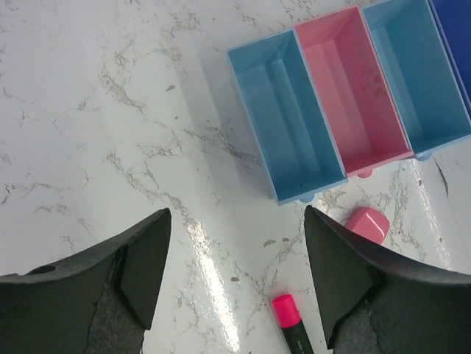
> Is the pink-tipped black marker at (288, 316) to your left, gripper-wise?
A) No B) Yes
A
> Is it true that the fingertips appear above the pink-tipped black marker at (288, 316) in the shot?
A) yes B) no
A
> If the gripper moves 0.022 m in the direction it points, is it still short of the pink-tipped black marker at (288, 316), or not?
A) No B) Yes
A
